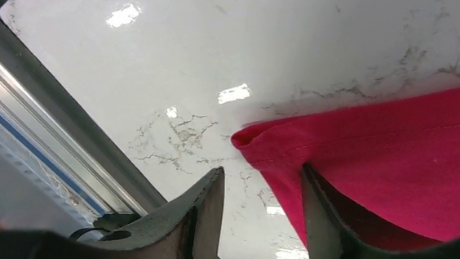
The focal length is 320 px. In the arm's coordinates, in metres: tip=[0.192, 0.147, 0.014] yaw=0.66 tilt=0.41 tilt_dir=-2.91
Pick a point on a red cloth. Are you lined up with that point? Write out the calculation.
Red cloth: pixel (432, 162)
Where the gripper would land: (265, 168)
Error right in the picture: about 0.066 m
Error up in the picture: about 0.028 m
Picture right, in the arm's axes = (cos(yaw), sin(yaw)) = (cos(0.66), sin(0.66)) = (0.790, 0.613)
Picture up, in the arm's axes = (-sin(yaw), cos(yaw)) = (-0.613, 0.790)
Move = error right * picture right + error up * picture up = 0.066 * (0.790, 0.613) + 0.028 * (-0.613, 0.790) = (0.035, 0.063) m
New position = tip + move = (0.192, 0.147) + (0.035, 0.063) = (0.227, 0.210) m
Distance to move = sqrt(0.035^2 + 0.063^2) = 0.072 m
Lined up (within 0.02 m)? 0.072 >= 0.02, so no
